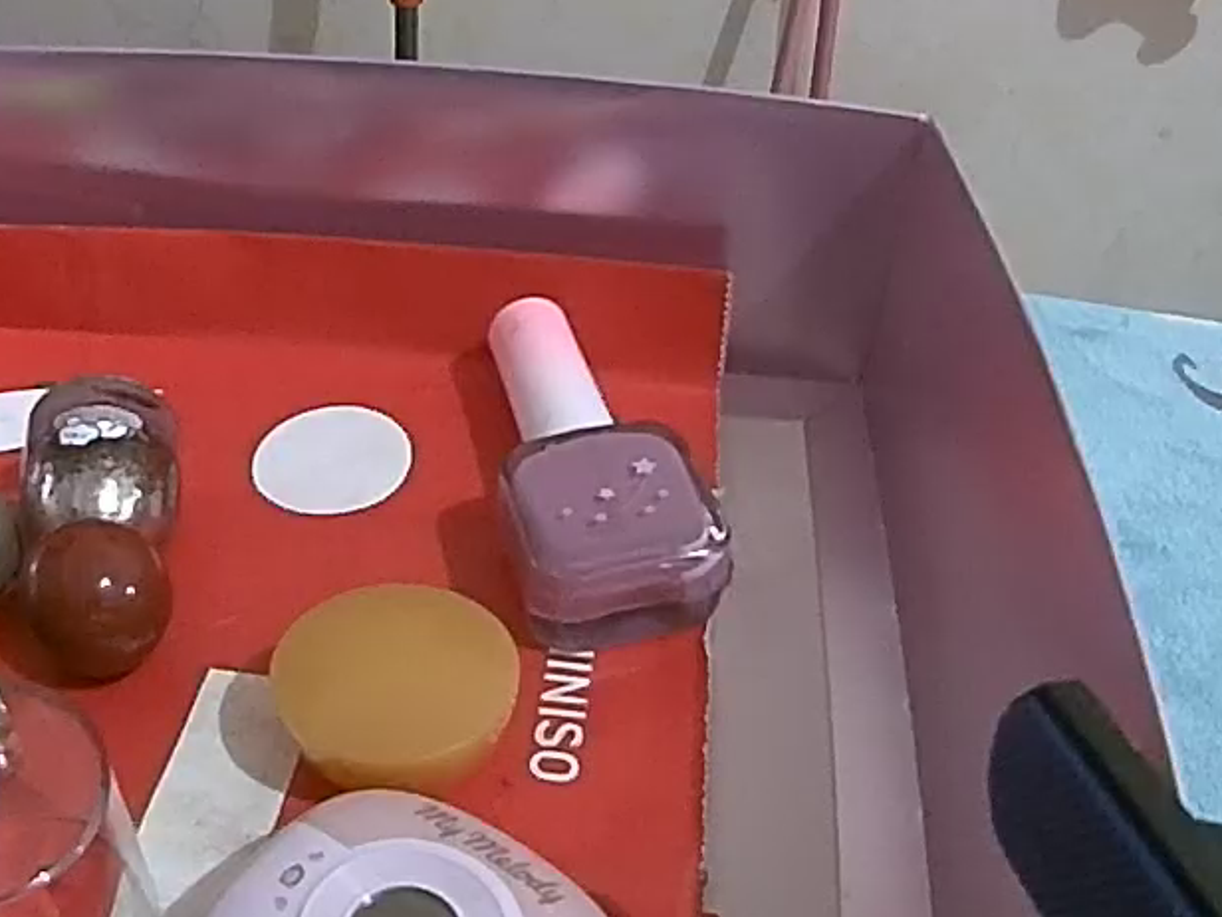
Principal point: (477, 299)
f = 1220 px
1. Determine the 3D coordinates of the mauve nail polish bottle in the camera frame, defined as x forward, y left, z up, and express them in centimeters.
(20.1, -2.1, -2.8)
